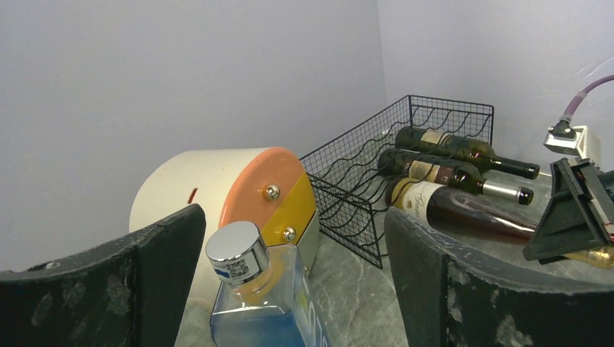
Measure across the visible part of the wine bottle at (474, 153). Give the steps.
Real size ≈ 29.2 cm
Edge pixels: (399, 131), (537, 173)
Size in the image = √((537 − 399)² + (173 − 131)²) = 144 px
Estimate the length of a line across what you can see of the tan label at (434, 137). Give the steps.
Real size ≈ 4.9 cm
Edge pixels: (422, 135), (445, 139)
Size in the image = √((445 − 422)² + (139 − 135)²) = 23 px
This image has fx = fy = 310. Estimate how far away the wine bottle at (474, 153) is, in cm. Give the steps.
Distance = focal length × real size / size in the image = 310 × 29.2 / 144 = 62.9 cm
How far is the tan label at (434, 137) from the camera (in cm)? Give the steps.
Distance = focal length × real size / size in the image = 310 × 4.9 / 23 = 66.0 cm
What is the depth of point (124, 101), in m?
0.525
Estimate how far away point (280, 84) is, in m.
0.698
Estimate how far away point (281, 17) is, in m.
0.656
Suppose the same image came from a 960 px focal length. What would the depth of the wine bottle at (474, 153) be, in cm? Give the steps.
Distance = focal length × real size / size in the image = 960 × 29.2 / 144 = 194.7 cm
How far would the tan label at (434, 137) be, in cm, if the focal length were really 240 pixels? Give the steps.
Distance = focal length × real size / size in the image = 240 × 4.9 / 23 = 51.1 cm
